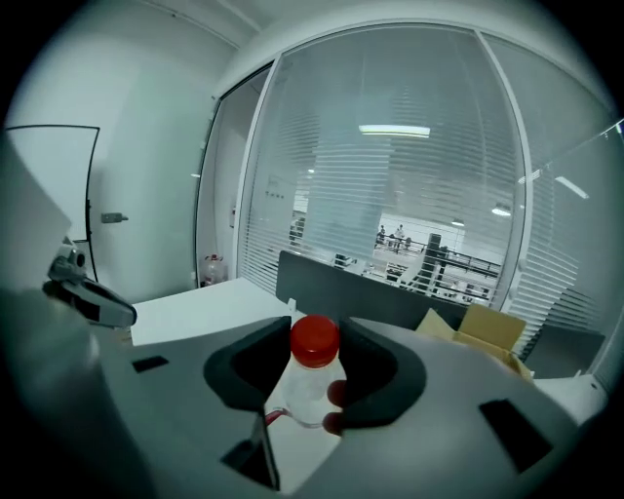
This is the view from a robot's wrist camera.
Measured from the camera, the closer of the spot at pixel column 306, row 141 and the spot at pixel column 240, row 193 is the spot at pixel column 306, row 141.
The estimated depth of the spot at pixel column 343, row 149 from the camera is 52.1 cm.
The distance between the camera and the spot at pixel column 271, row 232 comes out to 75.0 cm.
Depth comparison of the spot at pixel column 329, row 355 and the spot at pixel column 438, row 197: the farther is the spot at pixel column 438, row 197.
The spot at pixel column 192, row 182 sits 117.1 cm from the camera.
